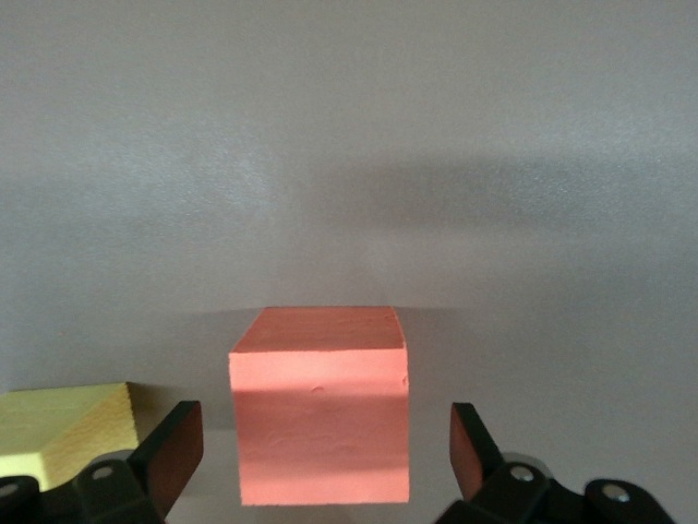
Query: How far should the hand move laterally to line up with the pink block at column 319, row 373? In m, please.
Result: left by 0.001 m
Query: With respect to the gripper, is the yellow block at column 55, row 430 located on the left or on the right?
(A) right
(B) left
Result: B
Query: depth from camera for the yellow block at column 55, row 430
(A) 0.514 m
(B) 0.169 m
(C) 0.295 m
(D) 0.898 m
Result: B
